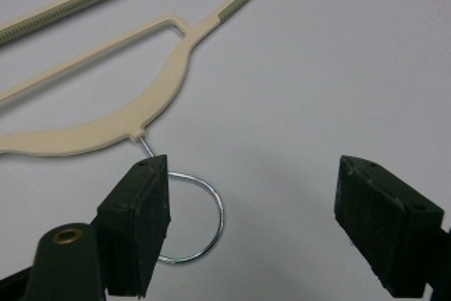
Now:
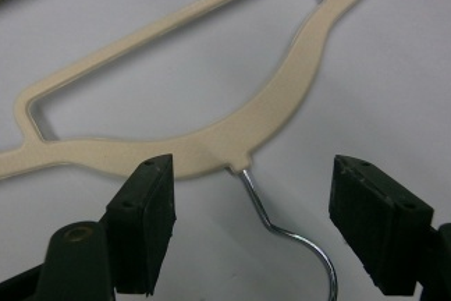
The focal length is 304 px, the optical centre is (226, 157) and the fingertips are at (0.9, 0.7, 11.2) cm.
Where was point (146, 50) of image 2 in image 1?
[65, 78]
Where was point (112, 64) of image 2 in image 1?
[40, 88]
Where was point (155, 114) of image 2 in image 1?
[72, 112]
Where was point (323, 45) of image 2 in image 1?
[187, 60]
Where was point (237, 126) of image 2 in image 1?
[132, 110]
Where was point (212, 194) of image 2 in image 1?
[117, 160]
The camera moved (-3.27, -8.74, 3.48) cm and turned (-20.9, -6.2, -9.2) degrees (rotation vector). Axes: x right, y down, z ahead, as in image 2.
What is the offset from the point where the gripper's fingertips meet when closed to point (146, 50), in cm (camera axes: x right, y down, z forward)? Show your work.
Match in image 1: (65, 78)
Lens distortion: small
Without the rotation = (65, 78) rotated by (20.9, 6.2, 9.2) degrees = (104, -79)
Shift in y = -79 - 50 = -129 px
Pixels from centre = -79 - 157 = -236 px
Depth = (focal length * move down - pixels from centre * move ahead) / shift = (304 * (-8.74) - (-236) * 3.48) / (-129) = (-2656.96 - (-821.28)) / (-129) = -1835.68 / (-129) = 14.2 cm
Right of the camera = (x - centre x) * depth / focal length = (146 - 226) * 14.2 / 304 = -3.7 cm
Down from the camera = (y - centre y) * depth / focal length = (50 - 157) * 14.2 / 304 = -5.0 cm
Offset = (right, down, depth) - fingertips = (-3.7, -5.0, 14.2) - (0.9, 0.7, 11.2) = (-4.6, -5.7, 3.0) cm
Between the fingers? no
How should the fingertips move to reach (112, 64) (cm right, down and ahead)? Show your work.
Match in image 1: (40, 88)
Lens distortion: small
Without the rotation = (40, 88) rotated by (20.9, 6.2, 9.2) degrees = (78, -69)
Shift in y = -69 - 64 = -133 px
Pixels from centre = -69 - 157 = -226 px
Depth = (focal length * move down - pixels from centre * move ahead) / shift = (304 * (-8.74) - (-226) * 3.48) / (-133) = (-2656.96 - (-786.48)) / (-133) = -1870.48 / (-133) = 14.1 cm
Right of the camera = (x - centre x) * depth / focal length = (112 - 226) * 14.1 / 304 = -5.3 cm
Down from the camera = (y - centre y) * depth / focal length = (64 - 157) * 14.1 / 304 = -4.3 cm
Offset = (right, down, depth) - fingertips = (-5.3, -4.3, 14.1) - (0.9, 0.7, 11.2) = (-6.2, -5.0, 2.9) cm
Between the fingers? no
